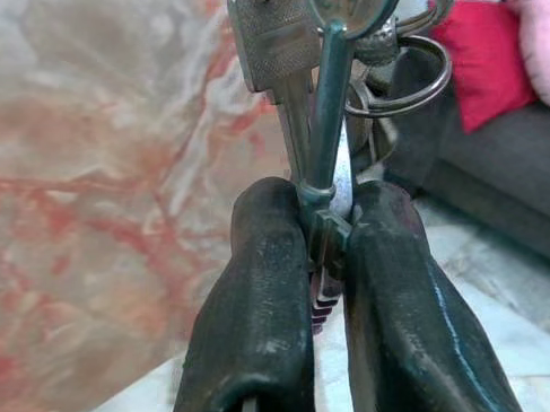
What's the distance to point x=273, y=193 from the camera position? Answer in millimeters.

90 millimeters

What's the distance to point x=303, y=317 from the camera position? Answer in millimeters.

62 millimeters

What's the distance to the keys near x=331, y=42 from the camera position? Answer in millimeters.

79 millimeters

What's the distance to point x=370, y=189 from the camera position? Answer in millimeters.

91 millimeters

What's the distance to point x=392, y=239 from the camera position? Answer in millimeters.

74 millimeters

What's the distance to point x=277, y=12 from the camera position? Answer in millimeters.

86 millimeters

